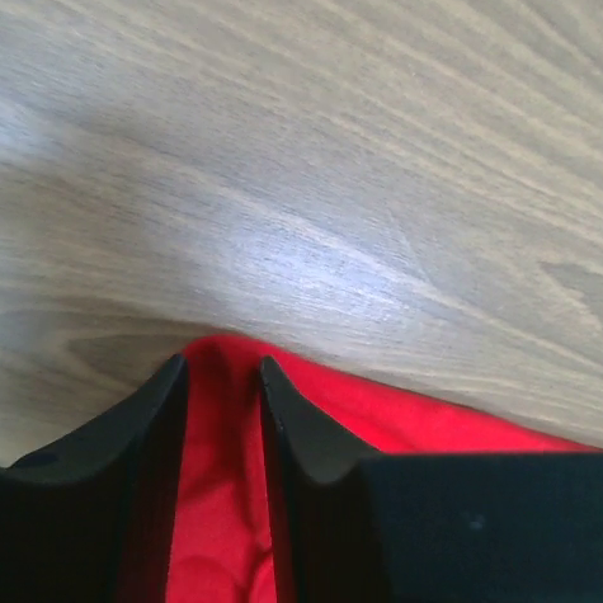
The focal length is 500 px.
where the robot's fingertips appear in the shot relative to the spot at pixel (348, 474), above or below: Above.
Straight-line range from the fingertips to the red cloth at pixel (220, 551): 7.3 centimetres.
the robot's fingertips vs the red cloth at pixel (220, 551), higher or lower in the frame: Higher.
